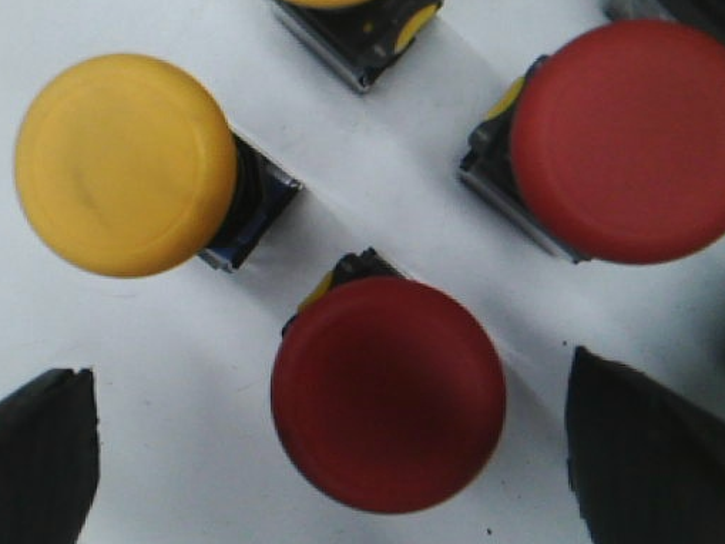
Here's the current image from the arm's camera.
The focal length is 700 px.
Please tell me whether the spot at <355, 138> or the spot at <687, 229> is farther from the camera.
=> the spot at <355, 138>
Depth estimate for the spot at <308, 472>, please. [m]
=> 0.115 m
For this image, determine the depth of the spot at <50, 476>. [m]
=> 0.087 m
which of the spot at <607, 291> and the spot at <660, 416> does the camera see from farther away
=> the spot at <607, 291>
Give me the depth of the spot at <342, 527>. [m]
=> 0.192 m
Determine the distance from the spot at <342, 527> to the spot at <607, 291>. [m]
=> 0.094 m
